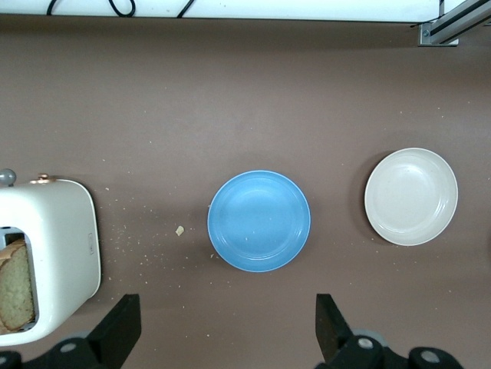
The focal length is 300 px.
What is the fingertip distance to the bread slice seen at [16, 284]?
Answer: 37.6 cm.
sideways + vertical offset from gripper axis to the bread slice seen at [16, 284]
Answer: Left by 29.5 cm, down by 8.4 cm.
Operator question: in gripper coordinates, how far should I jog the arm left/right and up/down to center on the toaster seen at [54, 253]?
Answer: Left by 26.8 cm, down by 5.4 cm.
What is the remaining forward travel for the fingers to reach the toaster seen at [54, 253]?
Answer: 25.5 cm.
